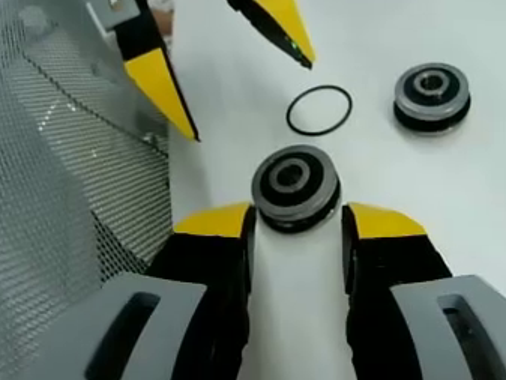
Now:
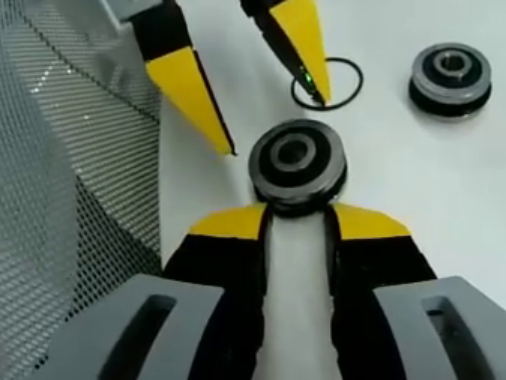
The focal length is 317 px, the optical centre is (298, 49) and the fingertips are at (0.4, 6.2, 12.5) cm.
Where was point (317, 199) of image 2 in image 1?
[314, 214]
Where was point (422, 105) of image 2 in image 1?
[406, 124]
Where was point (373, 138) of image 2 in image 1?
[363, 156]
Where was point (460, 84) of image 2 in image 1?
[440, 101]
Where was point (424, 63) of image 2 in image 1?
[405, 86]
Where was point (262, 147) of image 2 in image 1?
[262, 173]
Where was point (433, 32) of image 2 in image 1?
[414, 51]
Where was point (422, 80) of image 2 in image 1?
[404, 101]
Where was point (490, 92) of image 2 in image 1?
[469, 105]
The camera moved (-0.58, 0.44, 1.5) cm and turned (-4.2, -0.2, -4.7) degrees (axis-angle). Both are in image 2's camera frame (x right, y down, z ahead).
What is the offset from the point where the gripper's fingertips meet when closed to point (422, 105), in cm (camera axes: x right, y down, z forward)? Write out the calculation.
Same point in image 1: (406, 124)
Lens distortion: too large to triangulate
Depth by eye: about 14.6 cm
Right of the camera: about 6.1 cm
Down from the camera: about 2.8 cm
From the fingertips = (right, down, depth) - fingertips = (6.1, 2.8, 14.6) - (0.4, 6.2, 12.5) = (5.7, -3.4, 2.1) cm
Between the fingers? no
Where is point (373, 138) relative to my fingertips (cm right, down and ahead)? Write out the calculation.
Same point in image 1: (363, 156)
Lens distortion: small
With the camera's turn undone = (363, 156) rotated by (4.2, 0.2, 4.7) degrees = (355, 136)
Parallax in x = 355 - 373 = -18 px
Pixels from centre = 355 - 298 = 57 px
Depth = (focal length * move right - pixels from centre * move ahead) / parallax = (317 * (-0.58) - 57 * 1.5) / (-18) = (-183.86 - 85.5) / (-18) = -269.36 / (-18) = 15.0 cm
Right of the camera: about 3.7 cm
Down from the camera: about 4.5 cm
From the fingertips = (right, down, depth) - fingertips = (3.7, 4.5, 15.0) - (0.4, 6.2, 12.5) = (3.3, -1.7, 2.5) cm
Between the fingers? no
